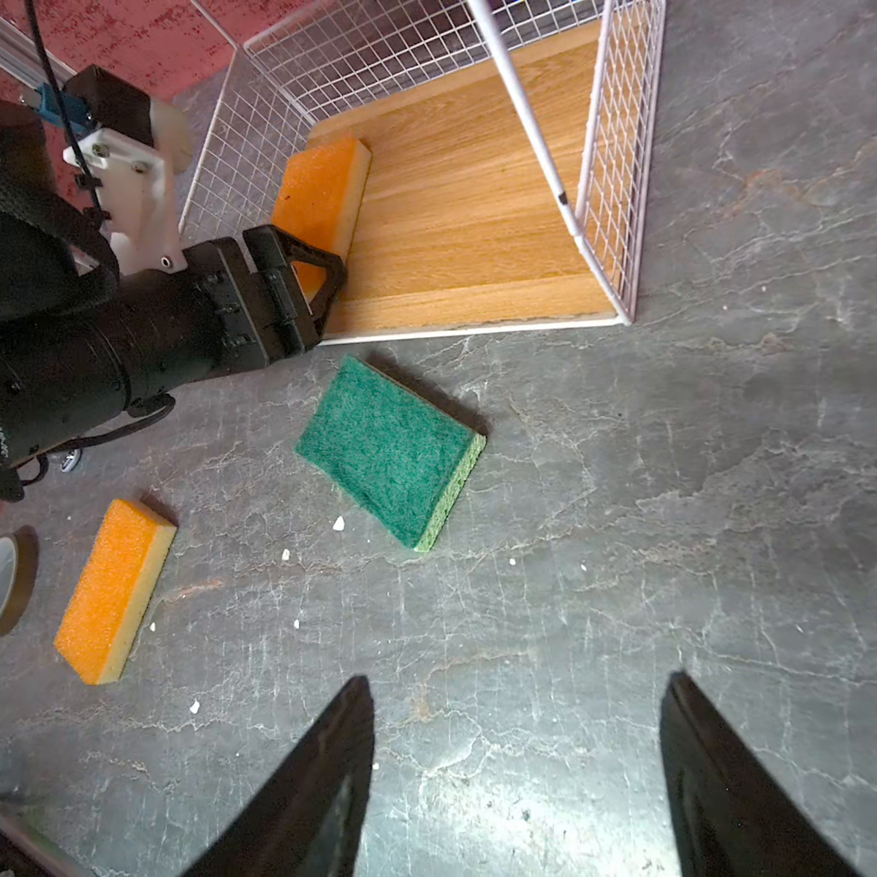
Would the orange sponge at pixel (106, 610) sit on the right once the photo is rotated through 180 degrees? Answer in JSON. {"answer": "yes"}
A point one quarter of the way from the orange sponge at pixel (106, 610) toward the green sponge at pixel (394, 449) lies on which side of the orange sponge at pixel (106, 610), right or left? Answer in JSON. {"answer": "right"}
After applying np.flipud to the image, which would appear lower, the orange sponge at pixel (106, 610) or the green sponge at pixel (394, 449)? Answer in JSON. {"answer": "the green sponge"}
